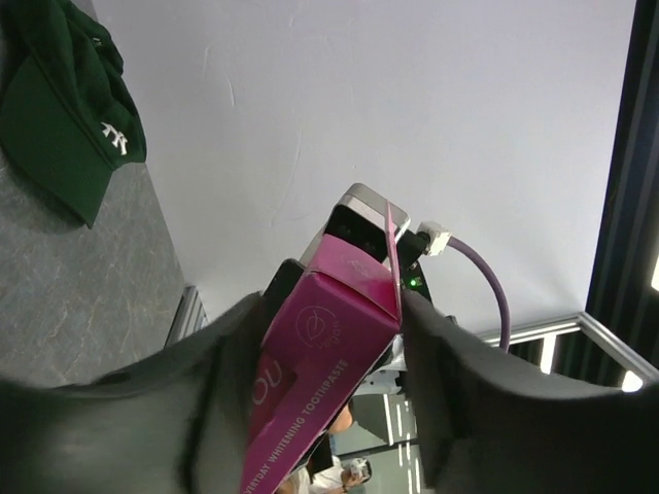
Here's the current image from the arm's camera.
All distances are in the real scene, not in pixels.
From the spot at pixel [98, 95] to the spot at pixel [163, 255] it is 0.32m.
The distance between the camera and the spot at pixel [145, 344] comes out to 0.56m.
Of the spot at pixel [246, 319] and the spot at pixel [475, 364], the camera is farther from the spot at pixel [246, 319].
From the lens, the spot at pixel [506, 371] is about 0.08m away.
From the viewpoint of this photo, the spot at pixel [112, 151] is 0.42m away.
